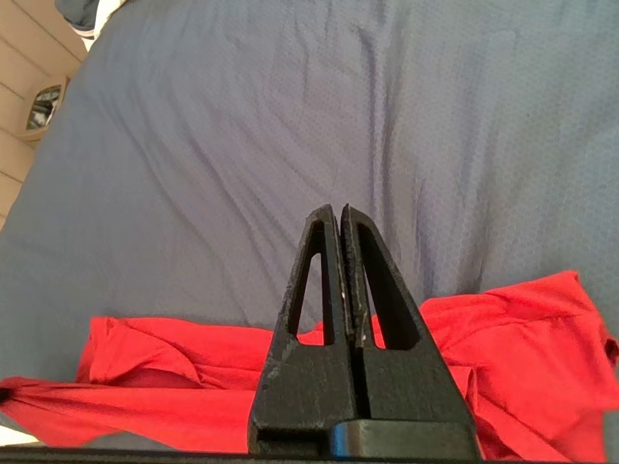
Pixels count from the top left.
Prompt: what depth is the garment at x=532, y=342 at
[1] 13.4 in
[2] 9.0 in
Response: [1]

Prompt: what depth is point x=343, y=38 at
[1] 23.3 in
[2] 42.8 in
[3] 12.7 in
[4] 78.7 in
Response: [1]

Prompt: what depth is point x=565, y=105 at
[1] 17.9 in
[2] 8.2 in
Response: [1]

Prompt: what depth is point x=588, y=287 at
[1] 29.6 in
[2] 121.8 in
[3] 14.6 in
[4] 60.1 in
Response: [3]

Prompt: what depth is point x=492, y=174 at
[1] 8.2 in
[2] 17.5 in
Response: [2]

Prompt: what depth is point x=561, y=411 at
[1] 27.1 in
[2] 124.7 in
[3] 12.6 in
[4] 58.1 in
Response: [3]

